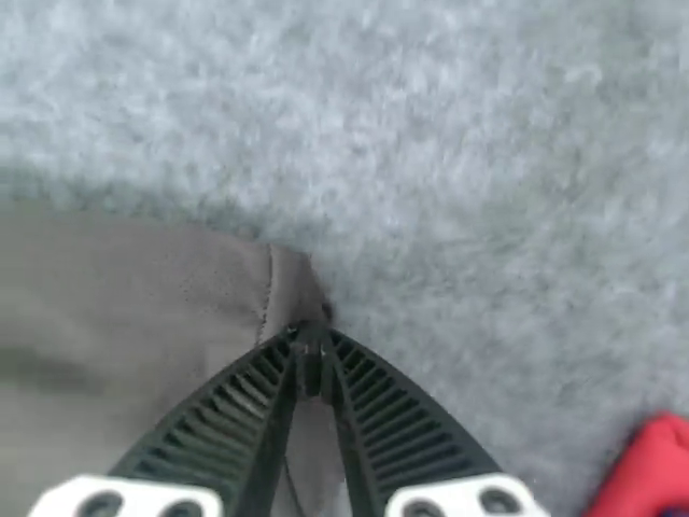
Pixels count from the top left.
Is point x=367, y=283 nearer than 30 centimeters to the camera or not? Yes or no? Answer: yes
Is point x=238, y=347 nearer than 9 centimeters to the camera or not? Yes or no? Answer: no
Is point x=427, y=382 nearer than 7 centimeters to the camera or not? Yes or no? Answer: no
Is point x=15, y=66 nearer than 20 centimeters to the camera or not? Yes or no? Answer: yes
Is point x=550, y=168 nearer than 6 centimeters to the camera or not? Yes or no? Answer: no
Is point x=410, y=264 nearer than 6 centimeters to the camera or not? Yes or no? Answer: no
